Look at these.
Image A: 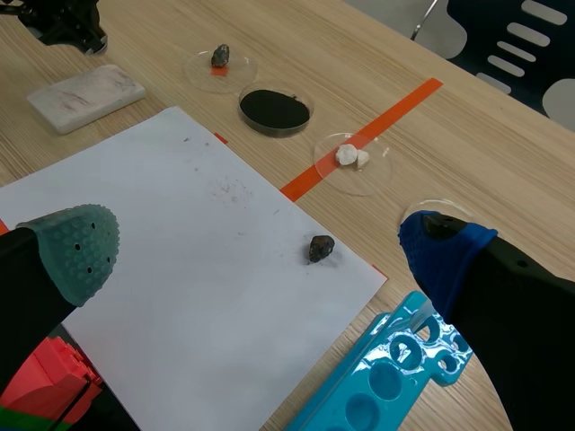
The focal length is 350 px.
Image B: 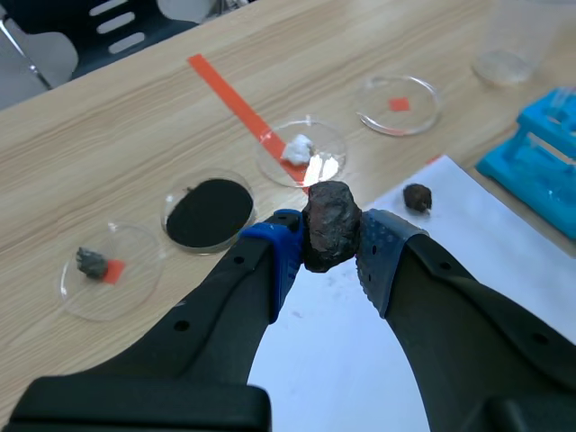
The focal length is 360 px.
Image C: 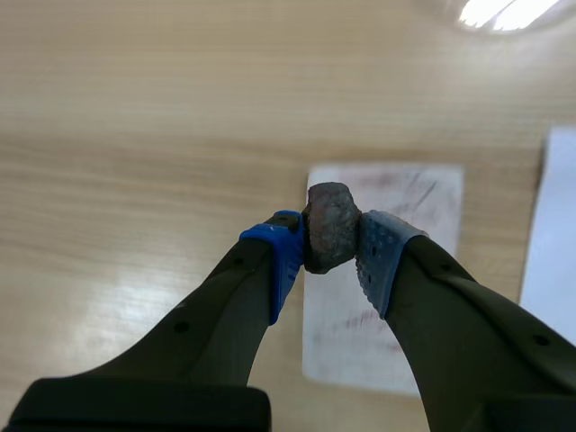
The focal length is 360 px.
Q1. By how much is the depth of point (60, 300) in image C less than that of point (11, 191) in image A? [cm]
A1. 10.0 centimeters

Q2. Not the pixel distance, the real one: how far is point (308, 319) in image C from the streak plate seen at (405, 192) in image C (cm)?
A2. roughly 6.8 centimeters

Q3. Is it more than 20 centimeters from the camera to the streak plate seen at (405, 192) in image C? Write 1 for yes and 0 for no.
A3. 0

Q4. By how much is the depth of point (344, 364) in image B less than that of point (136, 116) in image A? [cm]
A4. 12.6 centimeters

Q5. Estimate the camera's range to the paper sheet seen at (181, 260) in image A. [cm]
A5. roughly 29.3 centimeters

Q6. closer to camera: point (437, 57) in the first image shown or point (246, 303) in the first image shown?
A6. point (246, 303) in the first image shown

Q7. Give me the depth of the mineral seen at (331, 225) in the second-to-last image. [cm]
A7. roughly 12.7 centimeters

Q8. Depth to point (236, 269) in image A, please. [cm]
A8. roughly 29.6 centimeters

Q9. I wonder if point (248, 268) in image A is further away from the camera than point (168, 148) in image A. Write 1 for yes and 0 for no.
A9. 0

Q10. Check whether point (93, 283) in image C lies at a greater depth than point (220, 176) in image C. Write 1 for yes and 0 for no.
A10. 1

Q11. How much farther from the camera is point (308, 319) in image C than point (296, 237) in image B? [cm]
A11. 2.6 centimeters

